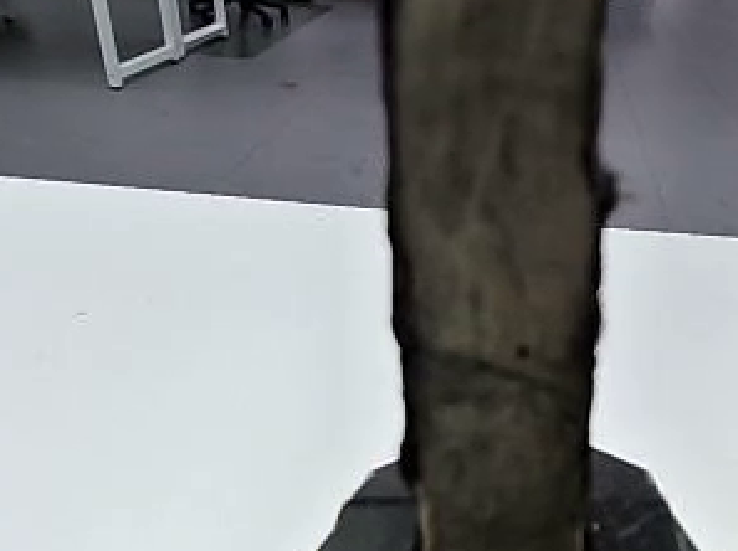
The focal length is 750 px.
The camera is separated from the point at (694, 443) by 226 mm.
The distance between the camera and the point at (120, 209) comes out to 402 mm.
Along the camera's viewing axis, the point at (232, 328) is 303 mm out.
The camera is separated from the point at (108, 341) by 299 mm.
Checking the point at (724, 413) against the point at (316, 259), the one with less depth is the point at (724, 413).
